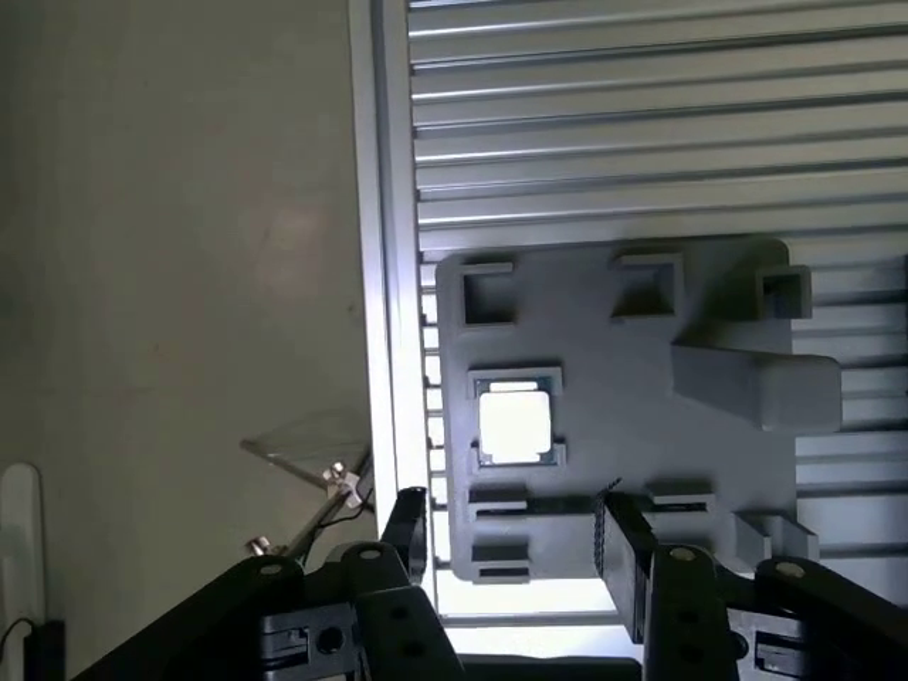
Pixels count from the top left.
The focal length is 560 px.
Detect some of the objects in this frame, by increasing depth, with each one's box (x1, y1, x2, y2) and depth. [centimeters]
1. gray plastic block: [738, 514, 819, 560], 32.5 cm
2. gray plastic block: [471, 543, 529, 583], 32.9 cm
3. white square chip: [480, 383, 552, 465], 33.3 cm
4. gray plastic block: [436, 238, 840, 582], 34.0 cm
5. metal stand: [240, 440, 375, 563], 80.9 cm

